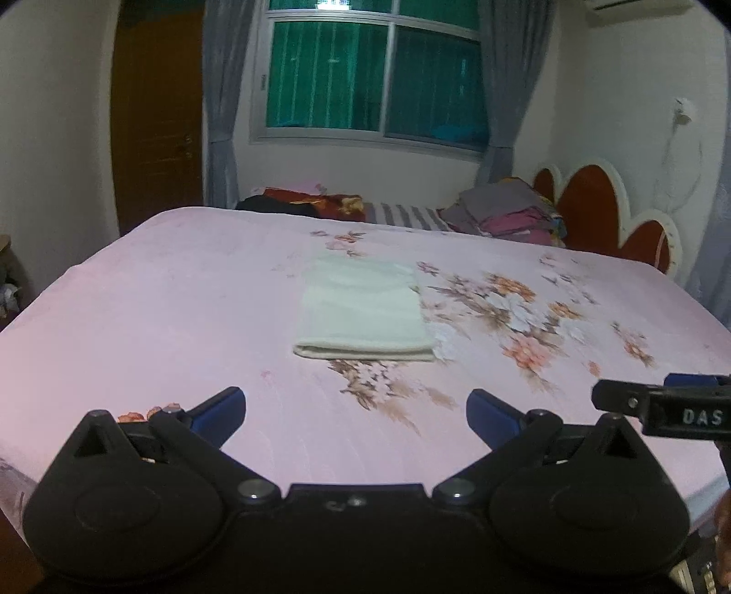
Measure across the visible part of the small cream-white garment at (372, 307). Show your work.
True span ≈ 16.5 cm
Endpoints: (301, 305), (419, 309)
Span in the image = √((419 − 301)² + (309 − 305)²) = 118 px
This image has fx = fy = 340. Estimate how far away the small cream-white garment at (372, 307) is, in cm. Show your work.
Distance = focal length × true span / span in the image = 340 × 16.5 / 118 = 47.5 cm
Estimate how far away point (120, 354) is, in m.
0.356
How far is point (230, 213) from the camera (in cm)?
85.3
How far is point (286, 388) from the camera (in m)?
0.363
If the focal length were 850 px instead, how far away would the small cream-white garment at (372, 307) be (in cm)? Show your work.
Distance = focal length × true span / span in the image = 850 × 16.5 / 118 = 118.9 cm
